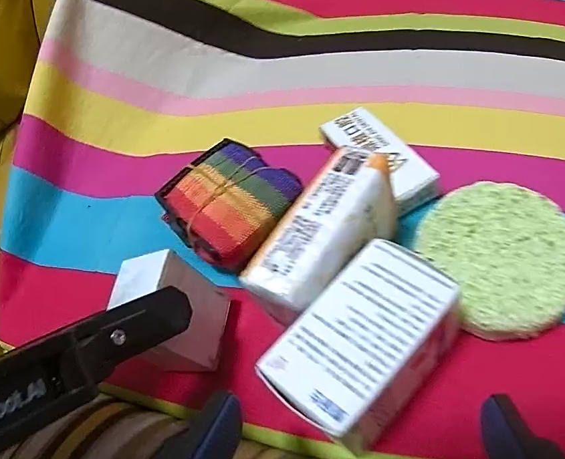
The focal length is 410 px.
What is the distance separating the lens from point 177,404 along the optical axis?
0.580ft

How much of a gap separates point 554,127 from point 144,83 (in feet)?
1.07

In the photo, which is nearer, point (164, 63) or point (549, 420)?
point (549, 420)

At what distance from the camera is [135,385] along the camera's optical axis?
7.63 inches

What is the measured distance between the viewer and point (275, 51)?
14.57 inches

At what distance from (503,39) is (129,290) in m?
0.34

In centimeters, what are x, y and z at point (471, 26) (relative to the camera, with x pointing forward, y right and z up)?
(32.2, 16.3, 19.7)

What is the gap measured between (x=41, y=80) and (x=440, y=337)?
353mm

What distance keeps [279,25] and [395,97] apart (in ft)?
0.62

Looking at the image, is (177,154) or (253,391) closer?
(253,391)

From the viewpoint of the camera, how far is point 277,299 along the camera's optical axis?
0.14 meters

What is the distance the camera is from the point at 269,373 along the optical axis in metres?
0.13

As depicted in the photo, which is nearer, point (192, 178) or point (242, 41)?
point (192, 178)

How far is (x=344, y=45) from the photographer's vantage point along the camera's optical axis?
1.128ft

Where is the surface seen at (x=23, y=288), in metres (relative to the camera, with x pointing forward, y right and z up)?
(0.274, -0.205, -0.036)

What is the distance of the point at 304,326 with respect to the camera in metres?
0.14

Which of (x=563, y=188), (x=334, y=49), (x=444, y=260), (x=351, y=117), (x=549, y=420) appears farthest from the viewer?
(x=334, y=49)

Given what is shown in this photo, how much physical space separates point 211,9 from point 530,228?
35.8cm

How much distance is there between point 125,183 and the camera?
1.002 feet

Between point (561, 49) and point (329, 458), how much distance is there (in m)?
0.35

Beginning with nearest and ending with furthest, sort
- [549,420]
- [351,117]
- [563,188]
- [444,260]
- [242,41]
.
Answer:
[549,420] → [444,260] → [563,188] → [351,117] → [242,41]

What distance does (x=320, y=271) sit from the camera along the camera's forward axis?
14.4 cm

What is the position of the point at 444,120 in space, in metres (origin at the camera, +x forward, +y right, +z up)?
(0.244, 0.100, 0.073)
